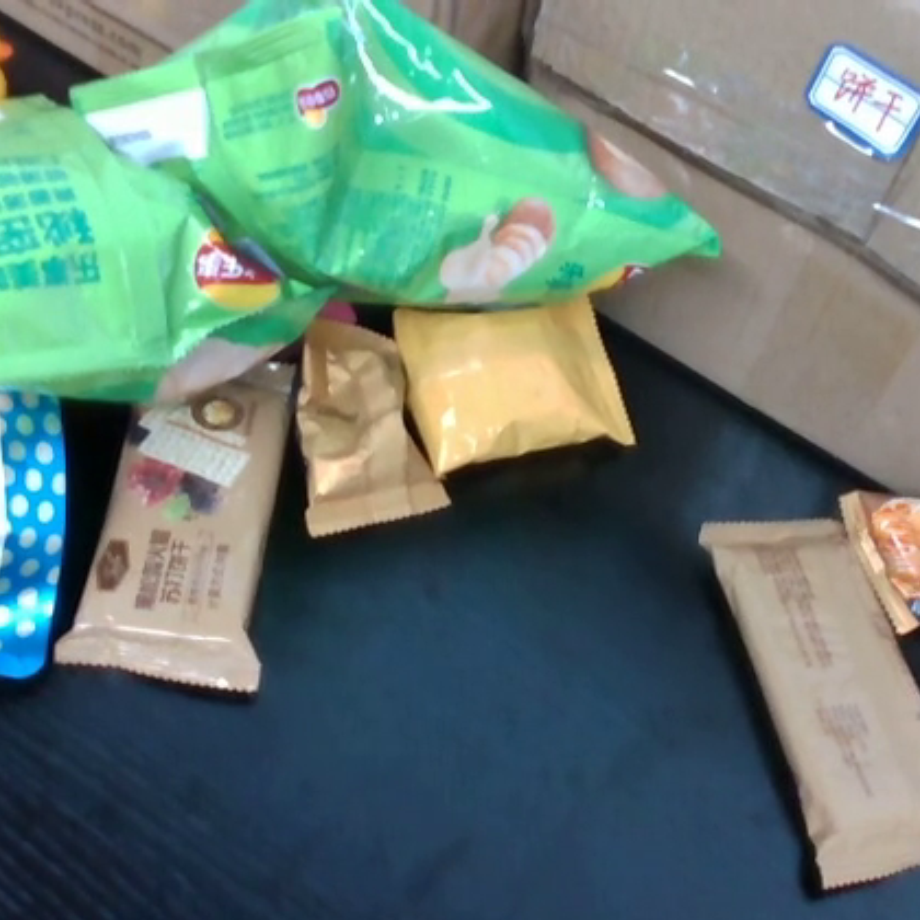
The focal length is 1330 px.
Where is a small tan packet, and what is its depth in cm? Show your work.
Position in the image: (883, 798)
Endpoints: (784, 525), (906, 868)
Size in the image = √((906 − 784)² + (868 − 525)²) = 364 px
Actual size ≈ 13.2 cm
Distance from the camera = focal length × actual size / size in the image = 1330 × 13.2 / 364 = 48.2 cm
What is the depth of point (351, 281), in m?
0.437
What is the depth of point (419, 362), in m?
0.497
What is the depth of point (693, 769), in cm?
45.0
